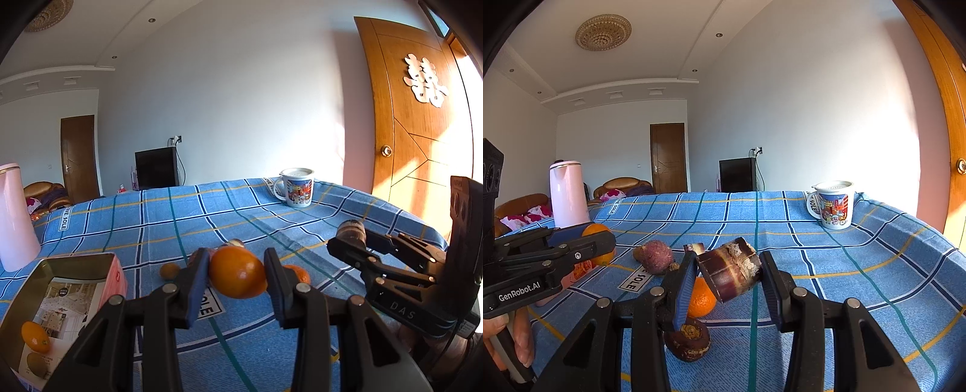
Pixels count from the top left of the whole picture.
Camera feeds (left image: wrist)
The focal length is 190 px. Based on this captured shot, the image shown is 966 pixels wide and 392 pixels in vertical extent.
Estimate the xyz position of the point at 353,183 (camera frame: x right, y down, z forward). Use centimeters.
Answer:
(73.0, -14.7, 97.9)

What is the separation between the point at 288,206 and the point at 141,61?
283.5 cm

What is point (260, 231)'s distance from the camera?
1.165ft

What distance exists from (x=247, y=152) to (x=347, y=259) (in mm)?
1313

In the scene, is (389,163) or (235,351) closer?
(235,351)

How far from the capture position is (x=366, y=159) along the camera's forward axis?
2.857 ft

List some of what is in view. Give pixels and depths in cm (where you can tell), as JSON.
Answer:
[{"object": "pink tin", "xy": [69, 298]}, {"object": "small orange fruit", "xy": [35, 335]}, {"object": "blue checked cloth", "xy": [181, 217], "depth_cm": 42.3}]

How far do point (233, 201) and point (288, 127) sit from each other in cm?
90.3

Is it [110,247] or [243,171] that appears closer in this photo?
[110,247]

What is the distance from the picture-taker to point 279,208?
49.4 centimetres

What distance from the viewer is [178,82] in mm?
1518

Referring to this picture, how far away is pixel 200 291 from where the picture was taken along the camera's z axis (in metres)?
0.089

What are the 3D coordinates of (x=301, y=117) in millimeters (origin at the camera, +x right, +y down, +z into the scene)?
(431, -590, 1068)

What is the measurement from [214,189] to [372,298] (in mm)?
467

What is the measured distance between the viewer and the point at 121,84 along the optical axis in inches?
83.95

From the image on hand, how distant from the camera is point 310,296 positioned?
70 mm

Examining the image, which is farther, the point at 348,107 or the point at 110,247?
the point at 348,107

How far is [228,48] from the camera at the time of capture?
3.738 ft
